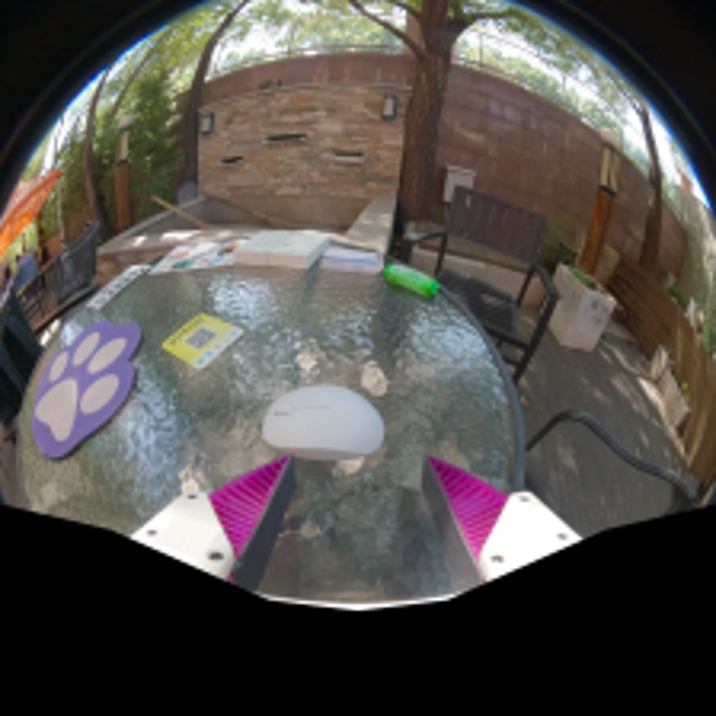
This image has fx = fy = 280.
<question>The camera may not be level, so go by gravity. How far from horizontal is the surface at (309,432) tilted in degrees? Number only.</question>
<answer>14</answer>
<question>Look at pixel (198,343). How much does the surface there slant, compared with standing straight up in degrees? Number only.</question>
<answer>90</answer>
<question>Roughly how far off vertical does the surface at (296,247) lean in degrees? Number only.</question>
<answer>87</answer>
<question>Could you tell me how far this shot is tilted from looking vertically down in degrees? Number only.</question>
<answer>48</answer>
